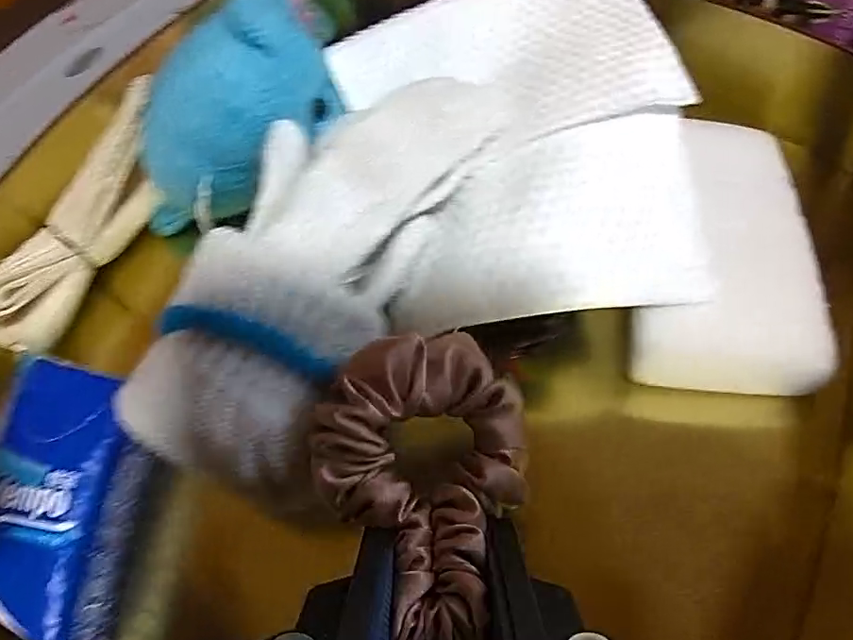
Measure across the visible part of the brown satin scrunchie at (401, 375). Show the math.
True size: about 3.9 cm
Edge pixels: (337, 511), (521, 500)
Size in the image = sqrt((521 - 337)^2 + (511 - 500)^2) = 184 px
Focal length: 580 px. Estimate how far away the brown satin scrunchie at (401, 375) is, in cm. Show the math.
Distance = focal length * true size / size in the image = 580 * 3.9 / 184 = 12.3 cm
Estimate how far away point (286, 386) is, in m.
0.118
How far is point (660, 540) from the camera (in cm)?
13.0
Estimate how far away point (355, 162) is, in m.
0.133
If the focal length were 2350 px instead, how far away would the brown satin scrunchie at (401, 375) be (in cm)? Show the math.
Distance = focal length * true size / size in the image = 2350 * 3.9 / 184 = 49.8 cm
